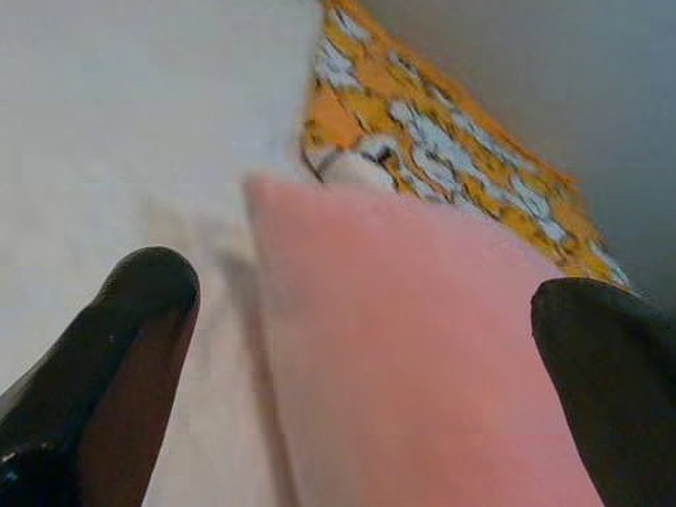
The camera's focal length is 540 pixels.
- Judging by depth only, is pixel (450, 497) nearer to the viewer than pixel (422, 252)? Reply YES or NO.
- YES.
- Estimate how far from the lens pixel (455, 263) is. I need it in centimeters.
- The distance from the camera to pixel (455, 263) is 28.8cm.
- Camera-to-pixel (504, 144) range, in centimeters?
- The estimated depth of pixel (504, 144) from the camera is 121.8cm.
